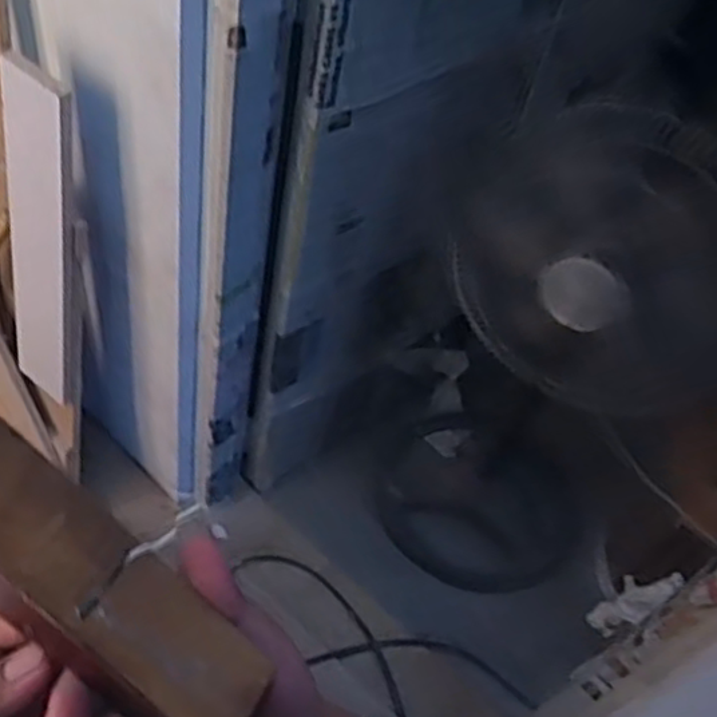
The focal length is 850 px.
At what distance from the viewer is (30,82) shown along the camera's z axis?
98.9 cm

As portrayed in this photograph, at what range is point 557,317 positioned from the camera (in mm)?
1159

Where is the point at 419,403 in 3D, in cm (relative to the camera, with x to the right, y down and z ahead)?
(12.4, 9.9, 186.6)

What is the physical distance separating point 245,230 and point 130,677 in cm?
90.4

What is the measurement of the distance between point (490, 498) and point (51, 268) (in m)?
0.945

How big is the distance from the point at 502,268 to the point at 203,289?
40.5 centimetres

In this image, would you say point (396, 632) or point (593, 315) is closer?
point (593, 315)

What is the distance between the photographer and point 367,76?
1031 mm

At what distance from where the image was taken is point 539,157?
1169 mm

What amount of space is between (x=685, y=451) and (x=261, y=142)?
0.746 meters

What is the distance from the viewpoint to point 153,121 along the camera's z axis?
1.021 meters

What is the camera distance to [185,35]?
35.81 inches

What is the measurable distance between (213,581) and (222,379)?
40.22 inches

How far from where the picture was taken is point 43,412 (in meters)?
1.427

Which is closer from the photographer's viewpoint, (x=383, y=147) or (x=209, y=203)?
(x=209, y=203)

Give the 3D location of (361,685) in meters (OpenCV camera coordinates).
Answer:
(0.005, 0.573, 1.465)

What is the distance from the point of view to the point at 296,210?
116.0cm

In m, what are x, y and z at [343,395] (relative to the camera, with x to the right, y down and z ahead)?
(-0.033, 0.070, 1.591)

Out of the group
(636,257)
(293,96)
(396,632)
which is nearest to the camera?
(293,96)

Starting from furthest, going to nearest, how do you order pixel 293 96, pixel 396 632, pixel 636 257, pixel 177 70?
1. pixel 396 632
2. pixel 636 257
3. pixel 293 96
4. pixel 177 70

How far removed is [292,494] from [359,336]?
1.158 feet

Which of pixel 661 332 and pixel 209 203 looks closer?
pixel 209 203

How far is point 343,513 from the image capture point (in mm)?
1644
